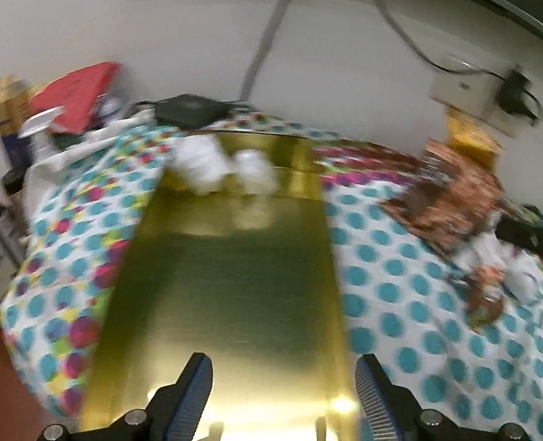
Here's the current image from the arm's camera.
the spot at (62, 189) camera depth - 0.36 m.
farther object (the spot at (229, 305) | the spot at (257, 30)) - The spot at (257, 30).
farther from lens, the spot at (160, 91) or the spot at (373, 45) - The spot at (160, 91).
the spot at (257, 30) / the spot at (263, 98) distance - 0.13 m.
the spot at (390, 132) range from camera - 0.48 m.
direct distance the spot at (390, 132)–the spot at (160, 91) - 0.45 m.
